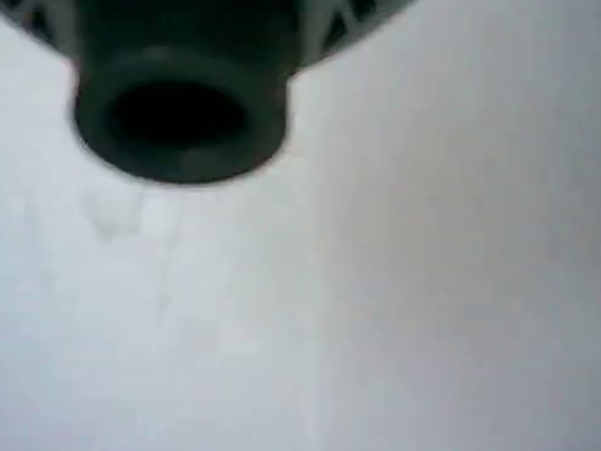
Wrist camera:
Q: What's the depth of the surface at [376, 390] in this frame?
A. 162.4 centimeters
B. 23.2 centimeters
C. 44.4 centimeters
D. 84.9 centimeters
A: B
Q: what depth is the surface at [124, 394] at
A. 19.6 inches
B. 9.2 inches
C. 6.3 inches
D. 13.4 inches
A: B
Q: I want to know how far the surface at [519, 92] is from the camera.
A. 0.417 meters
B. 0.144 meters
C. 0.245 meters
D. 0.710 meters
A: C
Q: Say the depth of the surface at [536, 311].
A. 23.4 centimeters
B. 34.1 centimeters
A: A
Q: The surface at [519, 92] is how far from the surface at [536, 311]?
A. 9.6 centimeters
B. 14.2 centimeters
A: A
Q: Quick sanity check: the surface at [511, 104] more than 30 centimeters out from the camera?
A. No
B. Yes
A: A
